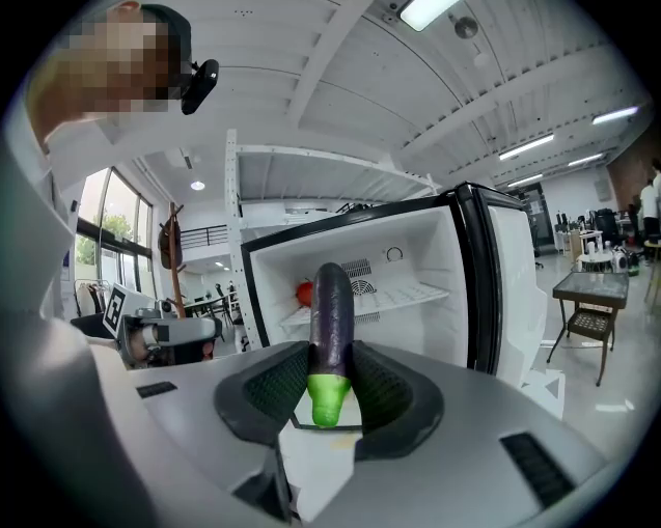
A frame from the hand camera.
Of point (247, 136) and point (297, 294), is the latter farther from the camera? Reply YES or NO.
NO.
Depth reading at point (315, 351)? Tell me briefly.
Close to 105 millimeters.
How do point (300, 155) and point (392, 340) compare, which is closer to the camera? Tell me briefly.
I'd say point (392, 340).
Estimate the distance from the camera to point (311, 235). Tell me briefly.
Around 266 millimeters.
Estimate the camera's range to point (431, 294). Tell me briefly.
I'd estimate 284 millimeters.
So how far is point (392, 340) from point (315, 351)? Tell me briefly.
Roughly 431 millimeters in a straight line.
Estimate how far point (300, 155) lies from point (311, 235) in the physical scene. Tell me briefly.
782 millimeters
